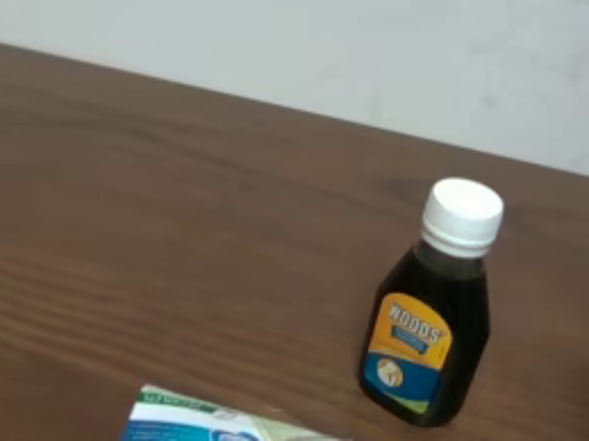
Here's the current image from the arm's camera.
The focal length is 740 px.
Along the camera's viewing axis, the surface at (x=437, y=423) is 337 mm out.
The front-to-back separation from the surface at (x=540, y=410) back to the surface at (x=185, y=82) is 286 mm.
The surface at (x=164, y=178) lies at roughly 501 mm from the camera.
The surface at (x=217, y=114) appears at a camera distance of 604 mm.
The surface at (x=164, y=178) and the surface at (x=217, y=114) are 120 mm apart.
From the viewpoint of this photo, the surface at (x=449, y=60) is 582 mm away.
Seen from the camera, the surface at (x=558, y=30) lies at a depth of 551 mm.
